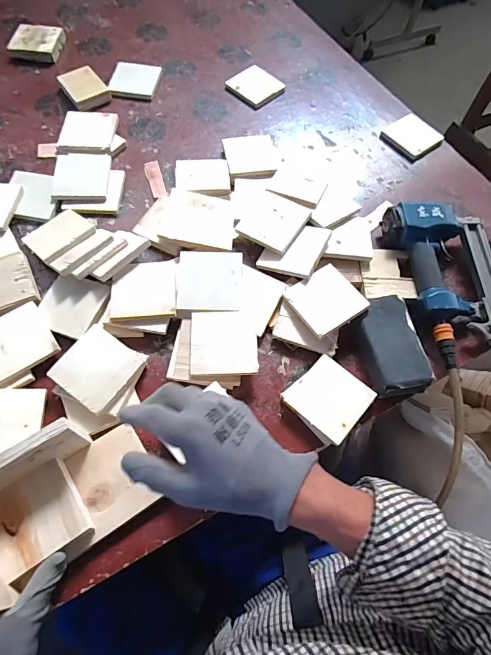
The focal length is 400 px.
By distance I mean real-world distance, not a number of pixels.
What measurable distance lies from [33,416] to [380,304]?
1.599 ft

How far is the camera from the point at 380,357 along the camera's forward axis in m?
0.539

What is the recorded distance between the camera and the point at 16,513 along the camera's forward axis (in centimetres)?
43.6

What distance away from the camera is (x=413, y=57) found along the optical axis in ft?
6.365

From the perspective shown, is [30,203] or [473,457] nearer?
[473,457]

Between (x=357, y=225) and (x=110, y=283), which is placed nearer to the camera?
(x=110, y=283)

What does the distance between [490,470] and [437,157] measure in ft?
1.835

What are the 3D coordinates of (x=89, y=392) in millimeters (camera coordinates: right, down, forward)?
(-196, 82, 505)

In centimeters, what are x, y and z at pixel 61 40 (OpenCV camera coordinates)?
(-37.8, -58.7, 84.6)

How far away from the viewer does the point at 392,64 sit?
6.346ft

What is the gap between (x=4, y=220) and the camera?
2.117 feet

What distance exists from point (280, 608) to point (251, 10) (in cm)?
114.6

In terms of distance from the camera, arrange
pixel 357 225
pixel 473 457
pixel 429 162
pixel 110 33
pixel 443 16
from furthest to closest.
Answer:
pixel 443 16 → pixel 110 33 → pixel 429 162 → pixel 357 225 → pixel 473 457

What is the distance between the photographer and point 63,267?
575 mm

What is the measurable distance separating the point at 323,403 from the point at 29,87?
812 millimetres

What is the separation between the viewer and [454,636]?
309mm

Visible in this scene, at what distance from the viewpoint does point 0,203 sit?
0.655 m

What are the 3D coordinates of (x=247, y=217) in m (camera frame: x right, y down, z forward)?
(0.003, -0.175, 0.645)

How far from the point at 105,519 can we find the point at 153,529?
0.177 ft

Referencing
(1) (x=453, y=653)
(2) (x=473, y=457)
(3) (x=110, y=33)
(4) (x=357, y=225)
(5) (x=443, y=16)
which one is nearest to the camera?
(1) (x=453, y=653)

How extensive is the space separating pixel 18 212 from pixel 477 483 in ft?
2.679

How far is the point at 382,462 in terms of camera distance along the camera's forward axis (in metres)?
0.748

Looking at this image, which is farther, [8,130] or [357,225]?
[8,130]
